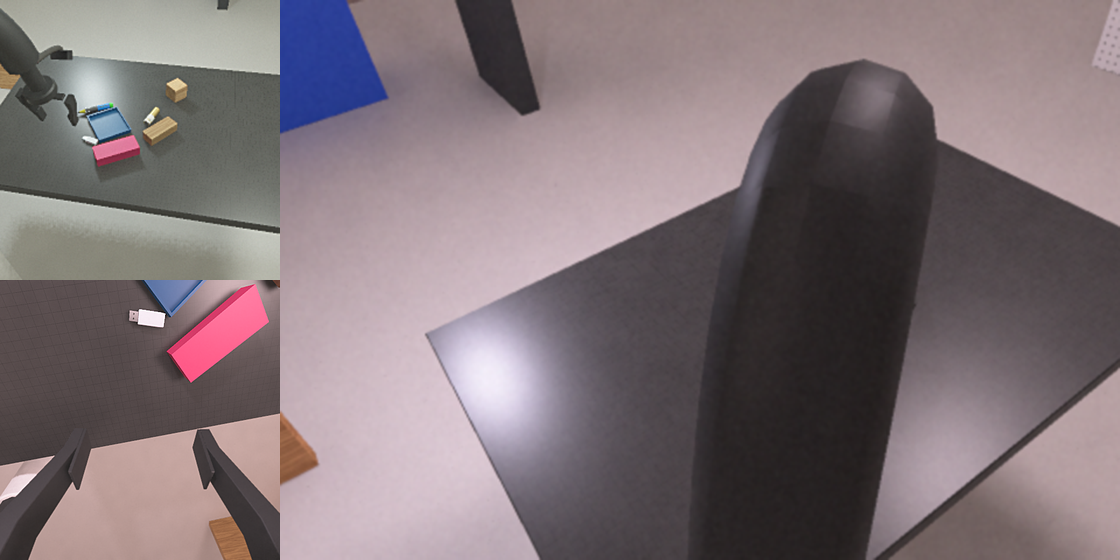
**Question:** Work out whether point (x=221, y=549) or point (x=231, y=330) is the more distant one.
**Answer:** point (x=221, y=549)

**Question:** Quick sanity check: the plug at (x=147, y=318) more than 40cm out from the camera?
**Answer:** Nope.

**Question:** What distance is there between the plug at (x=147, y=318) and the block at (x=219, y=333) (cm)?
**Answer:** 9.7

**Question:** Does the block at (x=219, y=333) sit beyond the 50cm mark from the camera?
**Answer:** Nope.

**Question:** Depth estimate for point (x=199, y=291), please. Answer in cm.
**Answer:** 23.4

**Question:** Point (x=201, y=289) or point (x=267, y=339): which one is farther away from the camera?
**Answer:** point (x=267, y=339)

